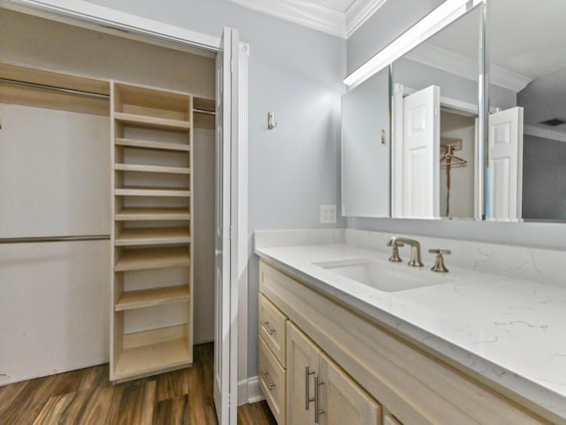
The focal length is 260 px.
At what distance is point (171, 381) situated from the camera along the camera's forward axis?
1.65m

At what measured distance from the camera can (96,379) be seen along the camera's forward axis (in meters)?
1.65

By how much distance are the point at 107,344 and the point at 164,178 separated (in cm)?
128

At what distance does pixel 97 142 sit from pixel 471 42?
2227 millimetres

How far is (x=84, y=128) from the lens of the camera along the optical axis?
5.77ft

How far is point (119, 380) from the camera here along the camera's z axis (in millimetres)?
1617

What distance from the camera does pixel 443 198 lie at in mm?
1150

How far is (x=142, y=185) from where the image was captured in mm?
1948

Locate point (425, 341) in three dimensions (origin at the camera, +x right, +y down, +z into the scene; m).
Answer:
(0.27, 0.25, 0.49)

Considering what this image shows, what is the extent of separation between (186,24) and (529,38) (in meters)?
1.51

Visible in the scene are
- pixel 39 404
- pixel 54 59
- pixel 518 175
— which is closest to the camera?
pixel 518 175

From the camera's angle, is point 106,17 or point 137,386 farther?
point 137,386

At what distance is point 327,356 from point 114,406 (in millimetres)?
1412

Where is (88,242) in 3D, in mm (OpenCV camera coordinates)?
(-1393, 217, 1789)

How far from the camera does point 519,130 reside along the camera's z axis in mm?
914

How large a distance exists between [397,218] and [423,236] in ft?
0.66

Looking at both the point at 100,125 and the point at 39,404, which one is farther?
the point at 100,125

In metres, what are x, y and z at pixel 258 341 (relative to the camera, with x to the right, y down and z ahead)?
(-0.15, 0.75, 1.49)

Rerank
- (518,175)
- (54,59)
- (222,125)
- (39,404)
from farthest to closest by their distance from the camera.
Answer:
(54,59), (39,404), (222,125), (518,175)

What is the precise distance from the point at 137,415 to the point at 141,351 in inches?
20.5

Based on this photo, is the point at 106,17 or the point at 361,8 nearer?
the point at 106,17

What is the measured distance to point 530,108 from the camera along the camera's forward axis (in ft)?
2.92

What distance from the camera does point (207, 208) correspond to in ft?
6.96
